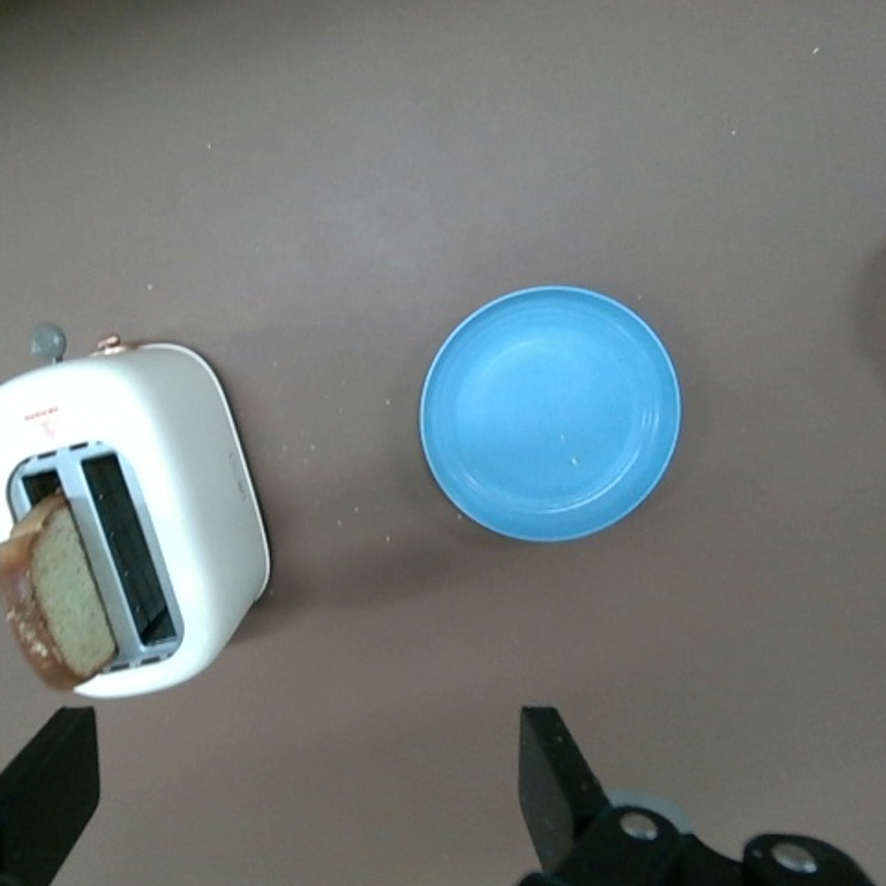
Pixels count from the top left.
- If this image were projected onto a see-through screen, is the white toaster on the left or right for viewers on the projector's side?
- Left
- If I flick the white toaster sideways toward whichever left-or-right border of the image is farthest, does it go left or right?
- Right
